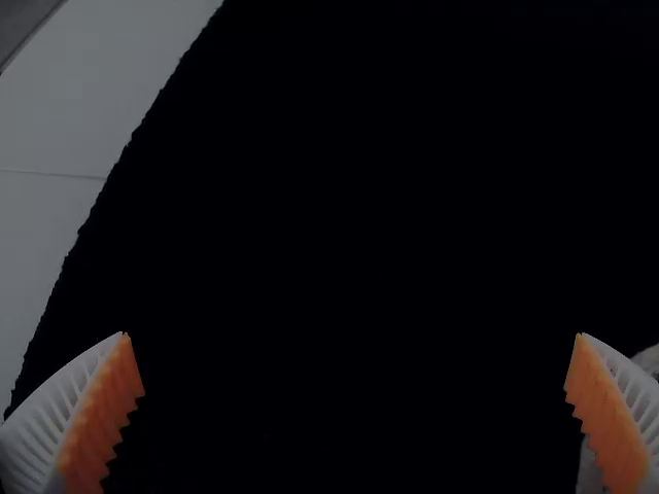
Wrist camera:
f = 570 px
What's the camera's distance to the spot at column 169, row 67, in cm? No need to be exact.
Maybe 38 centimeters.

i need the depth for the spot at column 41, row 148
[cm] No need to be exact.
33 centimeters.

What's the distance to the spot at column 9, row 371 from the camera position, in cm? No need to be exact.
Roughly 24 centimeters.

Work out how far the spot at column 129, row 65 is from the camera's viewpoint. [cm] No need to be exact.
It's about 38 centimeters away.

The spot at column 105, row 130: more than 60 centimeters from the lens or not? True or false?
False

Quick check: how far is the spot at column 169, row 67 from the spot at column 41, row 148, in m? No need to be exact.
About 0.11 meters apart.

